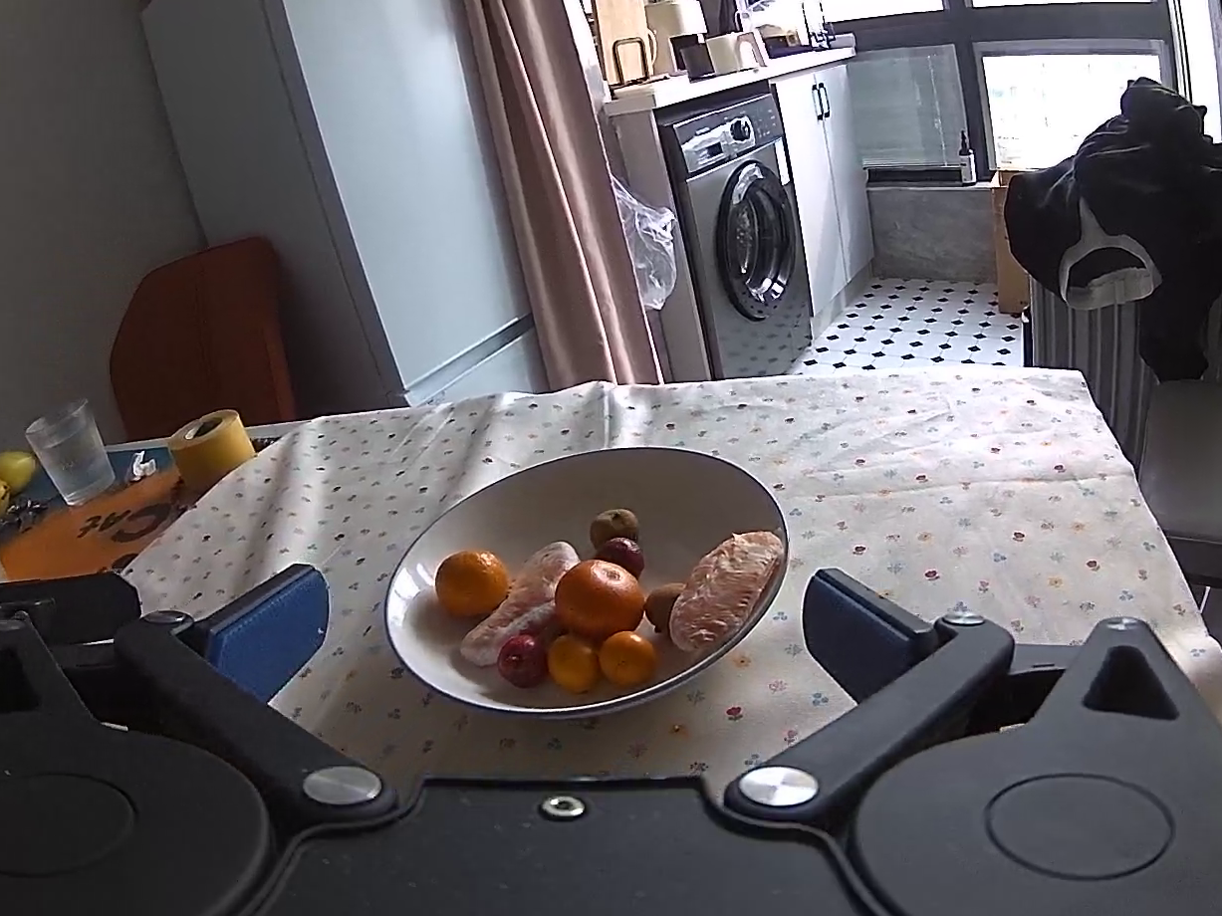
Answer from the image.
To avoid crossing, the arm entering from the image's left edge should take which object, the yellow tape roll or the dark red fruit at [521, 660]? The yellow tape roll.
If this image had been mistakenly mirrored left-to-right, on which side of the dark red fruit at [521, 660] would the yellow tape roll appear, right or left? Right.
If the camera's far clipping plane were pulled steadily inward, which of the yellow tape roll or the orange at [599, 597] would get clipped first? The yellow tape roll.
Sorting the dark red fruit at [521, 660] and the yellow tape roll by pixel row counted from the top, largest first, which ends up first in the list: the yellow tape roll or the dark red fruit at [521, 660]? The dark red fruit.
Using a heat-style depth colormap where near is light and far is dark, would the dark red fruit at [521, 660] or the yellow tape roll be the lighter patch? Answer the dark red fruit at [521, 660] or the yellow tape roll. The dark red fruit.
